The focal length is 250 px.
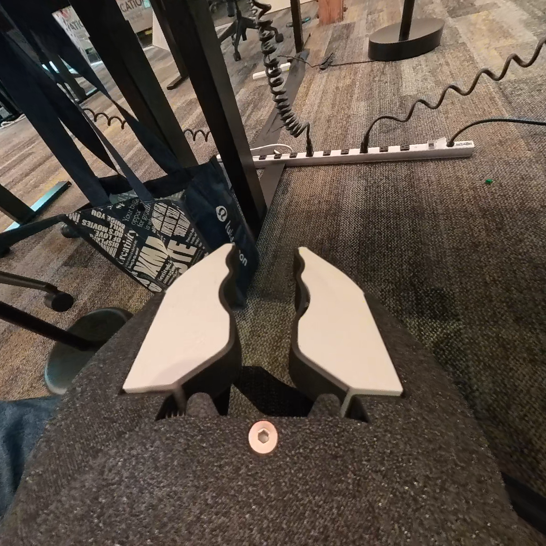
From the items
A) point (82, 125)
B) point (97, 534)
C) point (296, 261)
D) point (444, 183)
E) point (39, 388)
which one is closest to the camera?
point (97, 534)

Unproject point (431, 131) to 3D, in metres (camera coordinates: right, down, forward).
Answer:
(0.571, -0.512, 0.889)

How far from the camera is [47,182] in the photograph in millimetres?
1431

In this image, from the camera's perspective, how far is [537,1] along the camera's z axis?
137.1cm

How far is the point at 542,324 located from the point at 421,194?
1.354 ft

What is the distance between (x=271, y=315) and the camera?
23.87 inches

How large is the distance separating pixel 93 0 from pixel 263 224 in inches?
22.74

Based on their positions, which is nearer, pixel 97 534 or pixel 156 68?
pixel 97 534

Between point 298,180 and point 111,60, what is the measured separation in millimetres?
594

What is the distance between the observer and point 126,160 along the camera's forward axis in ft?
4.40

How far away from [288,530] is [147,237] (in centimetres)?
42.6

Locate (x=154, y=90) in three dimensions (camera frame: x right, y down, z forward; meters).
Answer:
(-0.278, -0.428, 0.556)

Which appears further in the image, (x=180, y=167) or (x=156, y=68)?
(x=156, y=68)

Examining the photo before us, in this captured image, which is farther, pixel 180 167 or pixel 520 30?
pixel 520 30

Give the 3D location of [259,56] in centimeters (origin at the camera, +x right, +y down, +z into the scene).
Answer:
(-11.4, -176.0, 195.2)

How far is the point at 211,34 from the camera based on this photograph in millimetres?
450

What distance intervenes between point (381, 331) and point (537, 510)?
358 mm

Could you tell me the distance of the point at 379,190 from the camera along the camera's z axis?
2.529 ft

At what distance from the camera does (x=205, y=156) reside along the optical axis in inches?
45.89

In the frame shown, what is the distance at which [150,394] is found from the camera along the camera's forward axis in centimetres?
6.1

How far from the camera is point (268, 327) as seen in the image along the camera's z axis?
589 millimetres

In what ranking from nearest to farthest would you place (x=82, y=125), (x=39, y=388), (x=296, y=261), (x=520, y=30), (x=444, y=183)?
(x=296, y=261) < (x=82, y=125) < (x=39, y=388) < (x=444, y=183) < (x=520, y=30)

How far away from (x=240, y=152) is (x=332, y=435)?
653mm
